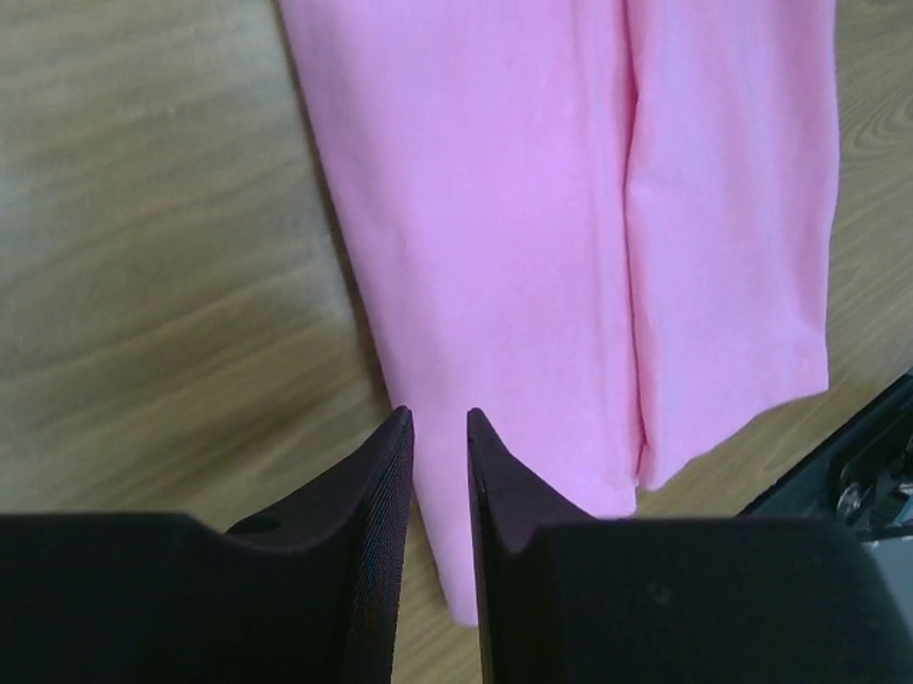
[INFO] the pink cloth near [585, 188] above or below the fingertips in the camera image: above
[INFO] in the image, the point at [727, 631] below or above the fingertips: below
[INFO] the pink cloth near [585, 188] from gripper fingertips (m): 0.103
